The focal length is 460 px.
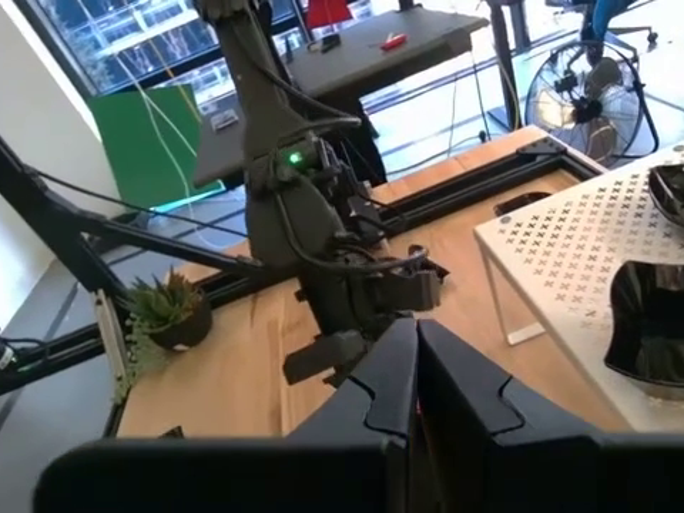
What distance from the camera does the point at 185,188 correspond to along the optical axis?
3.338 meters

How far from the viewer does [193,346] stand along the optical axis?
70.2 centimetres

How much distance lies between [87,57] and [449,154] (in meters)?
2.597

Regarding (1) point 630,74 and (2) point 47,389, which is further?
(2) point 47,389

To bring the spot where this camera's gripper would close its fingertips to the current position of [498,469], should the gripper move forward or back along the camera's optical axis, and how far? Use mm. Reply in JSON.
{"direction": "back", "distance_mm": 55}

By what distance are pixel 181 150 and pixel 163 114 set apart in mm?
249

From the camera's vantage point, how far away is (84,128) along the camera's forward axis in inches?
130.55

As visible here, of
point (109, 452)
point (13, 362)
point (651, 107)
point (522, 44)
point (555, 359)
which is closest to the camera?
point (109, 452)

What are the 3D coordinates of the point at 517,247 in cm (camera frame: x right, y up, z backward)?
(14.7, 0.8, -37.4)

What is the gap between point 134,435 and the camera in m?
0.598

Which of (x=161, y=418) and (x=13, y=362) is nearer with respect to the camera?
(x=161, y=418)

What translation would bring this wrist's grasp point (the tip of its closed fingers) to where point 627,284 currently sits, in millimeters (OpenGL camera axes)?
(153, 2, -156)

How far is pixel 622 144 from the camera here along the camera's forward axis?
199.1 cm

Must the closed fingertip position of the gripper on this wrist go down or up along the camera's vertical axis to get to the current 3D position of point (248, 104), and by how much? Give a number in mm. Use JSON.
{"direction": "up", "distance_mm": 154}

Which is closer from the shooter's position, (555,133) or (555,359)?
(555,359)

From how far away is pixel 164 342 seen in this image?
2.218ft

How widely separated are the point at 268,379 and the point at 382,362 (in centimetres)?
53.4

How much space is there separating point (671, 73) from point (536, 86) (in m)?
1.222

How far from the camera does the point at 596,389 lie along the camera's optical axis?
0.842ft

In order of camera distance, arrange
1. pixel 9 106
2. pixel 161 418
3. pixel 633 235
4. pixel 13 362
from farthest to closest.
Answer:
pixel 9 106 → pixel 13 362 → pixel 161 418 → pixel 633 235

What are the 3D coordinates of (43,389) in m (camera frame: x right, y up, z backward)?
(-1.442, -0.646, -2.334)

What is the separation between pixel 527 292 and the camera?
1.083 ft

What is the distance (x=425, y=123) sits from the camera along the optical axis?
3.289 metres

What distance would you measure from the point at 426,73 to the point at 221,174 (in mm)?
2773

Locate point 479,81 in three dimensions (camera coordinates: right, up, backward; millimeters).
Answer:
(995, 1259, -3252)

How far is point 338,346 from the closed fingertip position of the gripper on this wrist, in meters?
0.214

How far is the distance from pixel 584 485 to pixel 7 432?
2730mm
